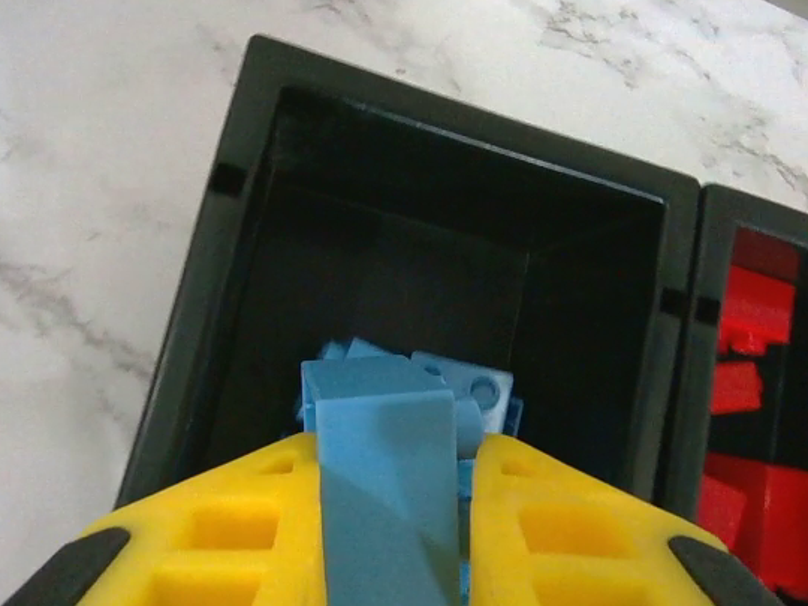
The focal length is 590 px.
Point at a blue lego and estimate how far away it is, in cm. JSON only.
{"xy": [385, 412], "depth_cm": 7.9}
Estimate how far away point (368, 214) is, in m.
0.209
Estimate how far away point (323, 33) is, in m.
0.218
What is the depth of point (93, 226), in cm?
19.3
